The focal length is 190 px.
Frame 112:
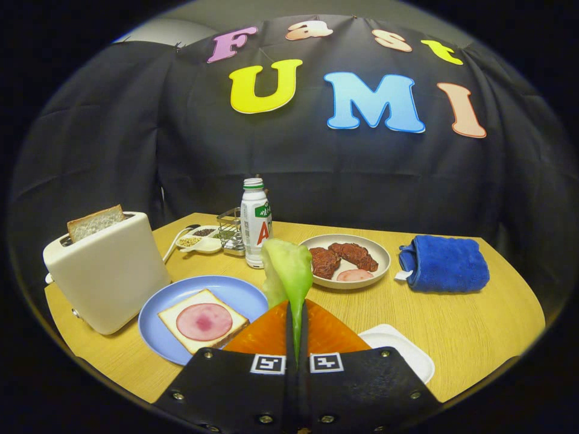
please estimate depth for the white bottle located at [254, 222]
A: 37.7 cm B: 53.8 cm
A
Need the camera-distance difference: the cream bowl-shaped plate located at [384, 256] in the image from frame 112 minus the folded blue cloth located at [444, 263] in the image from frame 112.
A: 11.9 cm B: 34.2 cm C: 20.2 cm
A
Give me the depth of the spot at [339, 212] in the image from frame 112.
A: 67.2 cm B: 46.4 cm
A
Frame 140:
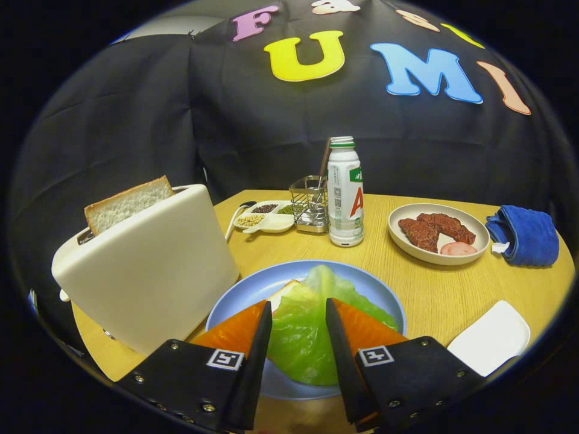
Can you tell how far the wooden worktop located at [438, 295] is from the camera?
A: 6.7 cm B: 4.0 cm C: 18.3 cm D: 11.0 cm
C
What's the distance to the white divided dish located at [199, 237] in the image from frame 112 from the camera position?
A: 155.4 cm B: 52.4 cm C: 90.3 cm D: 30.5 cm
B
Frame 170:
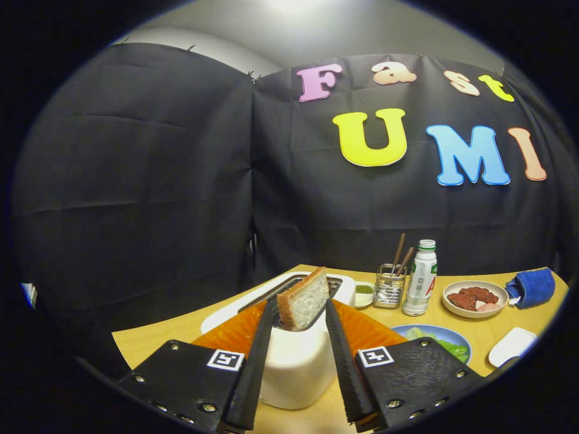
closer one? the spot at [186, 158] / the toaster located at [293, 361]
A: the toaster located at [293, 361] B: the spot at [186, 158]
A
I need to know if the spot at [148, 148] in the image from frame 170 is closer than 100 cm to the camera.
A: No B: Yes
B
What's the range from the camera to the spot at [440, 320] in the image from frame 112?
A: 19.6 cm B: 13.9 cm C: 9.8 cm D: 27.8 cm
A
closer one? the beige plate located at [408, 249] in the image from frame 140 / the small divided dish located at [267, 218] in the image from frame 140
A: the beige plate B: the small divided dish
A
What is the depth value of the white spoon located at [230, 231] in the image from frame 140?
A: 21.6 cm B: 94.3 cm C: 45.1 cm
C
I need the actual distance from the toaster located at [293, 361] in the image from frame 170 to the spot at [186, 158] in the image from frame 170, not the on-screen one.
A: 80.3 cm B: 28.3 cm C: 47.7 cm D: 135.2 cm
A
